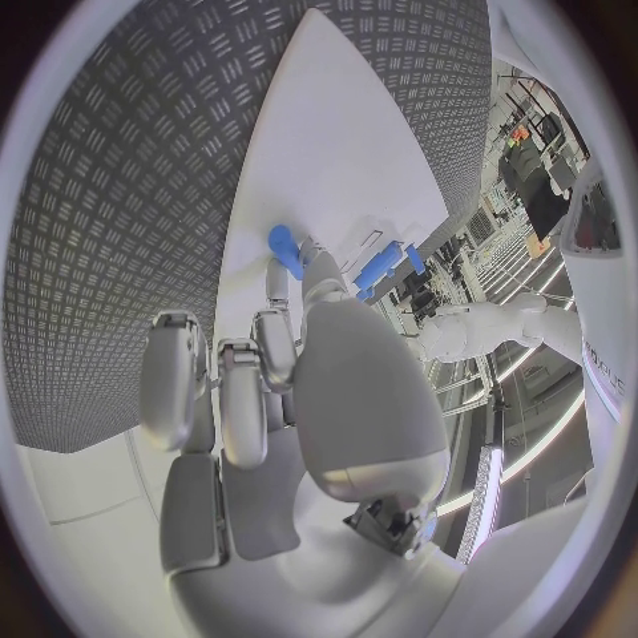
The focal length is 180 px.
[request] Compute the depth of the surface at (x=372, y=161) in camera coordinates.
Options: 0.09 meters | 0.05 meters | 0.16 meters
[reply] 0.09 meters
[request] If I drew a straight line from the surface at (x=372, y=161) to the surface at (x=451, y=395), how long would it be?
Options: 0.61 meters | 2.92 meters | 1.03 meters | 1.74 meters
[reply] 2.92 meters
[request] Looking at this photo, what's the depth of the surface at (x=378, y=229)?
Options: 0.30 meters | 0.15 meters | 0.61 meters | 1.24 meters
[reply] 0.15 meters
[request] Tell me the distance from the camera to the surface at (x=360, y=146).
Options: 0.08 meters | 0.04 meters
[reply] 0.08 meters
[request] Tell me the distance from the camera to the surface at (x=297, y=158).
Options: 0.11 meters | 0.07 meters
[reply] 0.07 meters
[request] Which is at less depth: the surface at (x=235, y=271) or the surface at (x=451, y=395)?
Options: the surface at (x=451, y=395) | the surface at (x=235, y=271)
[reply] the surface at (x=235, y=271)
[request] Report the depth value at the surface at (x=204, y=208).
Options: 0.10 meters | 0.05 meters | 0.07 meters | 0.03 meters
[reply] 0.07 meters
[request] Estimate how far the surface at (x=360, y=146) lies from the surface at (x=204, y=208) in the physical scene.
Options: 0.18 meters | 0.36 meters | 0.09 meters
[reply] 0.09 meters
